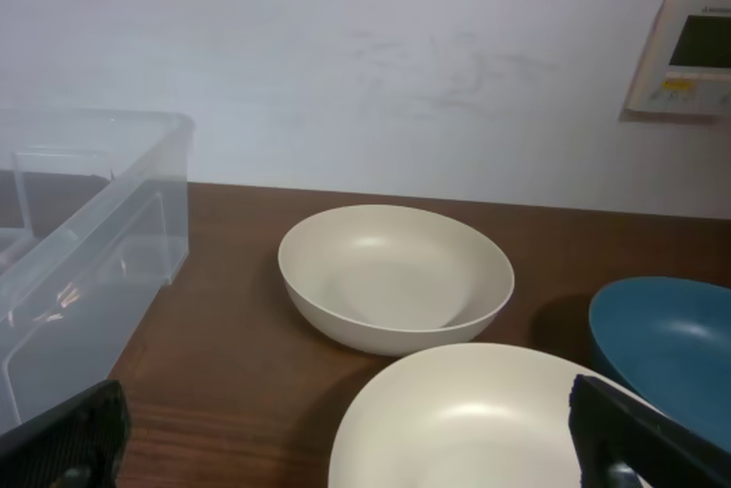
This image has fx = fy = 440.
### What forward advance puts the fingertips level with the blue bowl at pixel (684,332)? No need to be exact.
~24cm

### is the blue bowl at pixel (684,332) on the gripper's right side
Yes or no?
Yes

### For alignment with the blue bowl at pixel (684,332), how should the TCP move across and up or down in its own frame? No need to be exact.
Right: 30cm / down: 16cm

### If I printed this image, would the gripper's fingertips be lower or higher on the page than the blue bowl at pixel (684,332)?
Lower

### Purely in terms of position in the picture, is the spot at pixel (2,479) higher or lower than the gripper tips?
Lower

